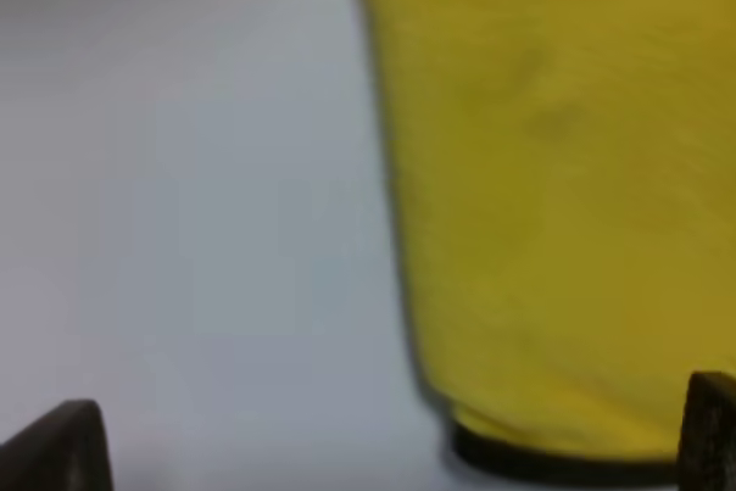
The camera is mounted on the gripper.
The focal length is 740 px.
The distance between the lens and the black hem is 21.4 centimeters.
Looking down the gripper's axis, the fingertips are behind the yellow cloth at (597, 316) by 8.3 centimeters.
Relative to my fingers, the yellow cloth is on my right.
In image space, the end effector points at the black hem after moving down.
